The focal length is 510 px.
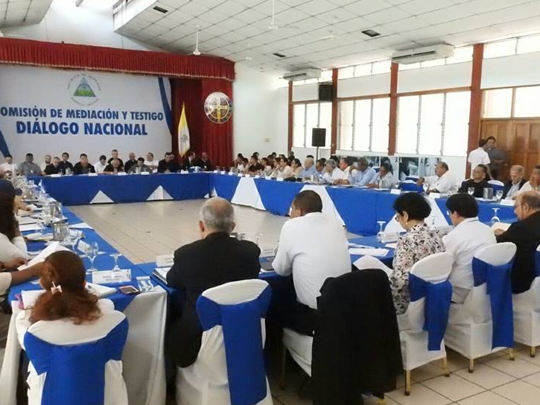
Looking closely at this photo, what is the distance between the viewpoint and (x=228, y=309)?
7.38 ft

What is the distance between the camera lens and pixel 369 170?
328 inches

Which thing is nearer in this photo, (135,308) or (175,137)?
(135,308)

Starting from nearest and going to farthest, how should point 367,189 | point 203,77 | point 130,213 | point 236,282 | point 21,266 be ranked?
point 236,282 < point 21,266 < point 367,189 < point 130,213 < point 203,77

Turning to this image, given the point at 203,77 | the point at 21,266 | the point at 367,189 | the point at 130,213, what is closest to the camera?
the point at 21,266

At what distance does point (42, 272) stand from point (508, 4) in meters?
8.04

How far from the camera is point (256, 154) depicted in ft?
40.5

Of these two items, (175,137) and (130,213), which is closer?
(130,213)

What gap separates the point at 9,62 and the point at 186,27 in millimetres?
3834

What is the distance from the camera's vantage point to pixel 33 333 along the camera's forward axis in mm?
1801

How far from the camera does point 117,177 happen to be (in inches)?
411

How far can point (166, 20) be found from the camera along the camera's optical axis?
1143 centimetres

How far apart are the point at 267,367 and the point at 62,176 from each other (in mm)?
8172

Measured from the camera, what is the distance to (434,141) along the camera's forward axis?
37.3 ft

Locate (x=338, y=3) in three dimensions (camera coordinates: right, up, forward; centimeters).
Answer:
(118, 341, 875)

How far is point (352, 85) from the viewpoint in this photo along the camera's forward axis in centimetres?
1328

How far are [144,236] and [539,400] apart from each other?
18.3 feet

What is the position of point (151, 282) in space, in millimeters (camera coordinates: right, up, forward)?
(-631, -428, 2710)

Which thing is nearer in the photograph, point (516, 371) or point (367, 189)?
point (516, 371)

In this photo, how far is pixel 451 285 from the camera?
116 inches

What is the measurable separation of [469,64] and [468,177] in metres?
2.30

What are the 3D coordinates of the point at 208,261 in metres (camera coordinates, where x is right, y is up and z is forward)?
(-0.29, -0.27, 2.35)

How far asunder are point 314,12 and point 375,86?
375 centimetres
